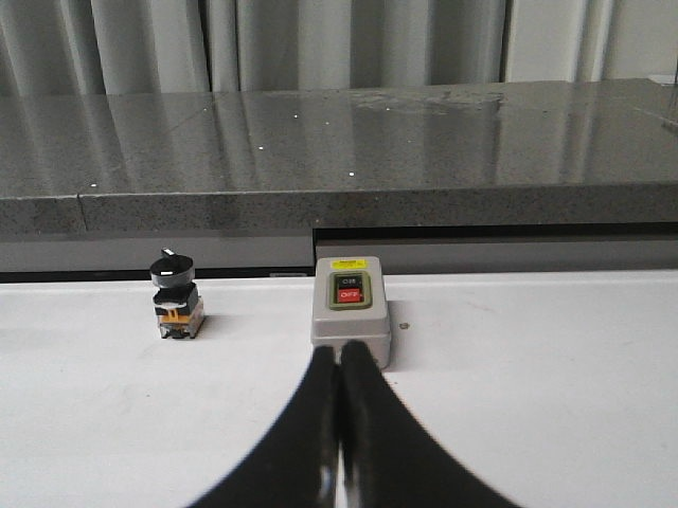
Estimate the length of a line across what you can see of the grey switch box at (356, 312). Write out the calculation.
Real size ≈ 5.5 cm
Edge pixels: (313, 312), (387, 312)
Size in the image = 387 − 313 = 74 px
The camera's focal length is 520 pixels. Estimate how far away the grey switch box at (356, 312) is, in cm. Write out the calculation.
Depth = focal length × real size / size in the image = 520 × 5.5 / 74 = 38.6 cm
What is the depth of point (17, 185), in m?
0.535
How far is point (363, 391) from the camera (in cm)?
9.0
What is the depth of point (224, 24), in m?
1.005
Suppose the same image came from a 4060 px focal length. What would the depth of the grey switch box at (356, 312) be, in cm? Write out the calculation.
Depth = focal length × real size / size in the image = 4060 × 5.5 / 74 = 301.8 cm
